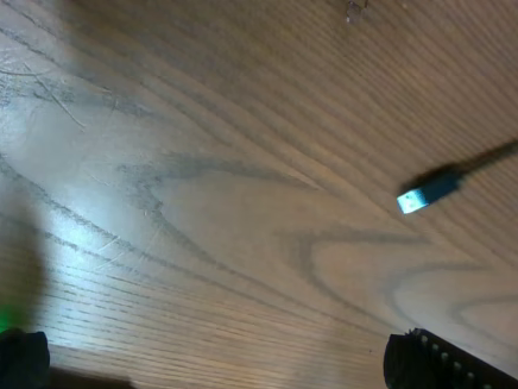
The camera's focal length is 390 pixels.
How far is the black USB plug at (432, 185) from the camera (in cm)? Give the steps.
Physical size ≈ 4.5 cm
Opposite edges: (398, 203), (460, 172)
Apparent size = √((460 − 398)² + (203 − 172)²) = 69 px
Depth = focal length × physical size ÷ apparent size = 390 × 4.5 ÷ 69 = 25.4 cm
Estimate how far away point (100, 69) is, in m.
0.161
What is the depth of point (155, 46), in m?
0.161
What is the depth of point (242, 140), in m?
0.196
